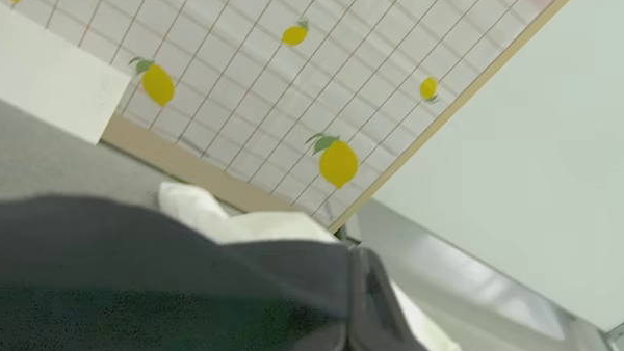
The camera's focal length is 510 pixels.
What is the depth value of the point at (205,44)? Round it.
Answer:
around 79 centimetres
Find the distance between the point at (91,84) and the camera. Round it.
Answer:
around 75 centimetres
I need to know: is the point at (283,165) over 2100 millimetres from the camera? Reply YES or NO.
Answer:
NO
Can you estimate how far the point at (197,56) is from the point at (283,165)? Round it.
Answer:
around 23 centimetres
